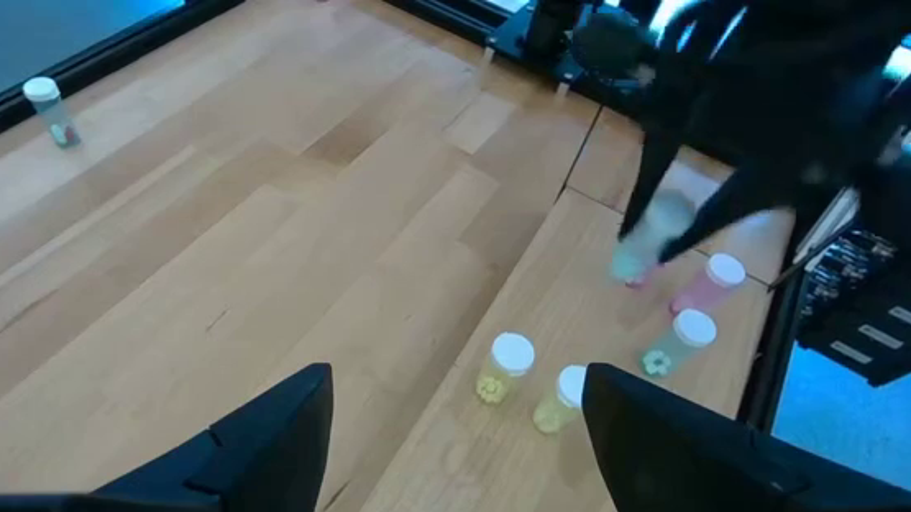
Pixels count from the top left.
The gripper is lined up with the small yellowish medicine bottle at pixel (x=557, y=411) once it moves eighty-six millimetres to the right and one hundred twenty-nine millimetres down.
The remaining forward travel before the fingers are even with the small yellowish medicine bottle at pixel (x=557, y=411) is two hundred millimetres.
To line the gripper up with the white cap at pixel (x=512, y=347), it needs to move fifty-five millimetres to the right.
